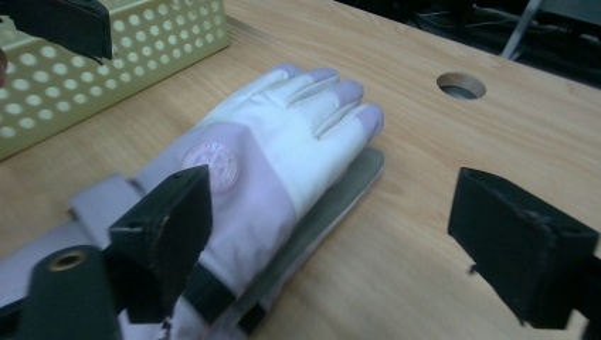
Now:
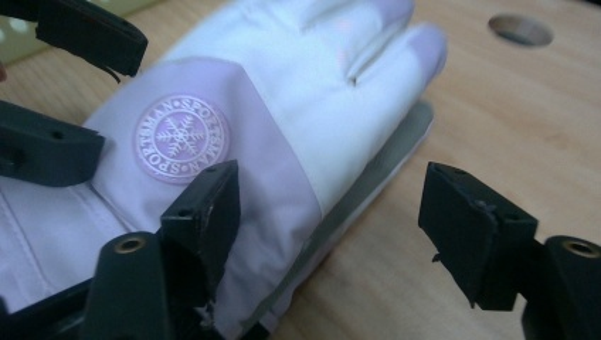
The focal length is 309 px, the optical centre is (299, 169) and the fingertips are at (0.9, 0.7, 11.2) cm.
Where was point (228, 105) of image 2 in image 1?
[240, 149]
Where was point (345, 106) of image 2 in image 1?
[312, 152]
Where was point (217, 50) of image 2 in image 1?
[234, 117]
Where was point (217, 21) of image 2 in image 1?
[233, 102]
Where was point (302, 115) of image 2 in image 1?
[285, 156]
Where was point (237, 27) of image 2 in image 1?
[246, 105]
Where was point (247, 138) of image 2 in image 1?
[251, 169]
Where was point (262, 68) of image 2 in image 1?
[262, 129]
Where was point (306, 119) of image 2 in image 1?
[288, 158]
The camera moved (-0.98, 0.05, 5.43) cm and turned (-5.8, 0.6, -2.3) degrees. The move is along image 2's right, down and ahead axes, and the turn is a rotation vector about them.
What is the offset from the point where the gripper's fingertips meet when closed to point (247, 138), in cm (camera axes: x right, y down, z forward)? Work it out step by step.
Match in image 1: (251, 169)
Lens distortion: small
With the camera's turn undone = (251, 169) rotated by (5.8, -0.6, 2.3) degrees = (248, 136)
Parallax in y = 136 − 138 = -2 px, too small to triangulate
Depth ≈ 8.7 cm
Right of the camera = (x − centre x) × depth / focal length = (247 − 299) × 8.7 / 309 = -1.5 cm
Down from the camera = (y − centre y) × depth / focal length = (138 − 169) × 8.7 / 309 = -0.9 cm
Offset = (right, down, depth) − fingertips = (-1.5, -0.9, 8.7) − (0.9, 0.7, 11.2) = (-2.4, -1.6, -2.5) cm
Is that point where the fingertips would close? no
